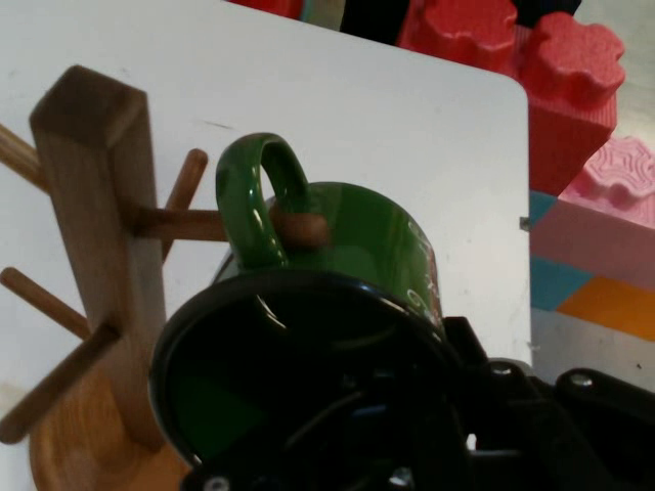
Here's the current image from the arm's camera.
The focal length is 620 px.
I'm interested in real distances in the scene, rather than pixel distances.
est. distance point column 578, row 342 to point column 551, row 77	63 centimetres.
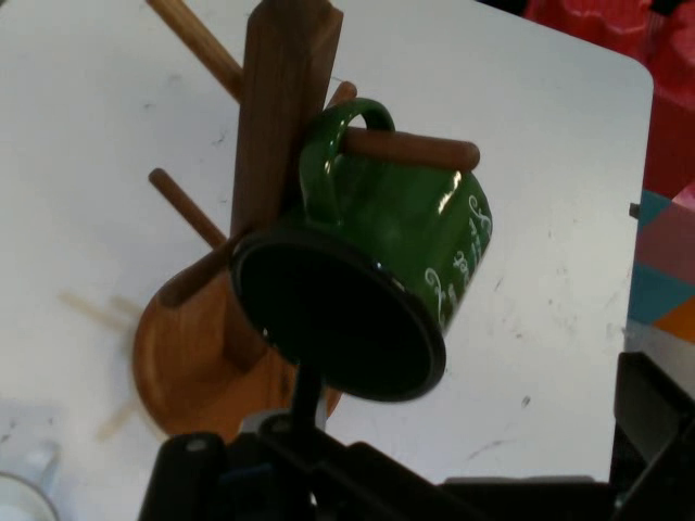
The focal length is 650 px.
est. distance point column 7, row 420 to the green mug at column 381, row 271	33 centimetres.
